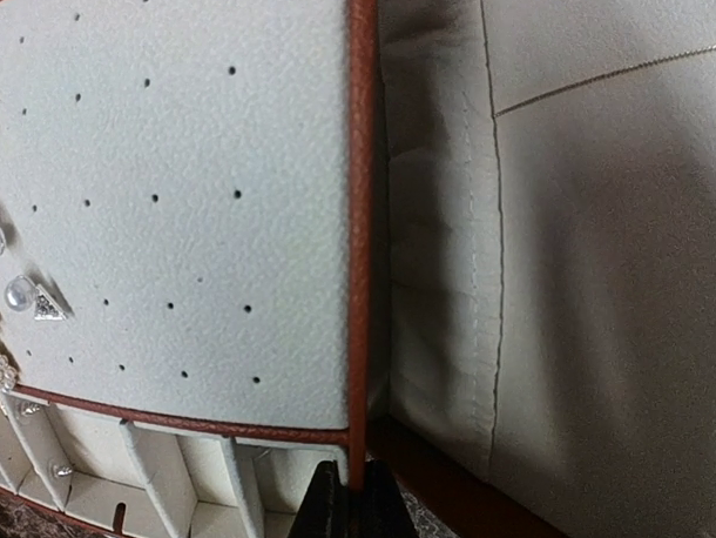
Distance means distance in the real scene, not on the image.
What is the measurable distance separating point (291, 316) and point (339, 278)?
0.010 metres

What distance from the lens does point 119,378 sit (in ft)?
0.230

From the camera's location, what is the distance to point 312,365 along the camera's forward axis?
67 mm

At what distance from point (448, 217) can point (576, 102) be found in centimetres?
5.0

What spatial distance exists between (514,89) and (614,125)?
0.028 meters

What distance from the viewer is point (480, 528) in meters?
0.093

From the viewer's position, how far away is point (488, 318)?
0.105 metres

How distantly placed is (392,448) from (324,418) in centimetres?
7.8

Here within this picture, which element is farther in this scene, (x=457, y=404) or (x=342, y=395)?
(x=457, y=404)

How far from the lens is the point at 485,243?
0.103 metres

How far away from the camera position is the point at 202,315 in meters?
0.064

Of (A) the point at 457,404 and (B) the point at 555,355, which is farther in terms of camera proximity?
(A) the point at 457,404

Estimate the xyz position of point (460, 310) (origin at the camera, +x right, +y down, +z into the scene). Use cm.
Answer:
(3.0, 1.2, 11.3)

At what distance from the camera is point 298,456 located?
95mm

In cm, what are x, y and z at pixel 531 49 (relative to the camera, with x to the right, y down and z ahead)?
(4.0, -5.1, 7.8)

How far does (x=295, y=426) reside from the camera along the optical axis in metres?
0.071

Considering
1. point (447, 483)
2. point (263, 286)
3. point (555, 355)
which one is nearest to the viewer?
point (263, 286)
